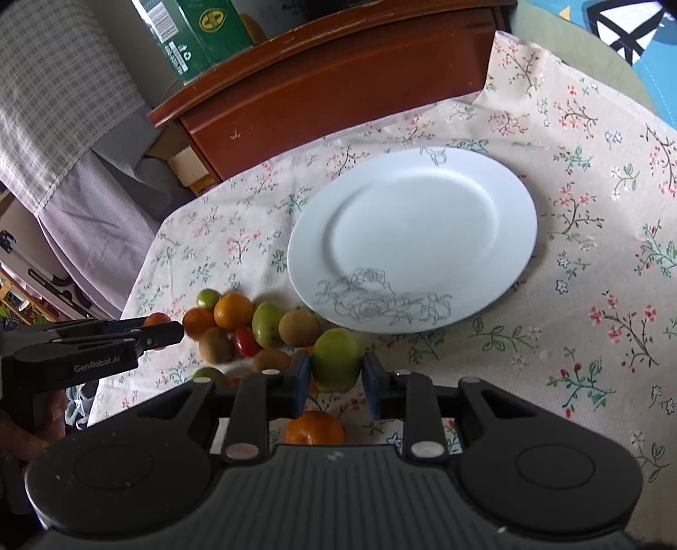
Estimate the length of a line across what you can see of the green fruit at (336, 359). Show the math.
Actual size ~ 3.0 cm
Endpoints: (336, 328), (336, 391)
Apparent size = 391 - 328 = 63 px
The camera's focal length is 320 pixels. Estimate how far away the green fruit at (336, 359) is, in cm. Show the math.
Distance = focal length * actual size / apparent size = 320 * 3.0 / 63 = 15.2 cm
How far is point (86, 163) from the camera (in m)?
0.425
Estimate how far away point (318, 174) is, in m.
0.353
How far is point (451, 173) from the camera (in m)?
0.260
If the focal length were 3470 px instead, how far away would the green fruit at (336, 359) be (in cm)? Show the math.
Distance = focal length * actual size / apparent size = 3470 * 3.0 / 63 = 165.2 cm
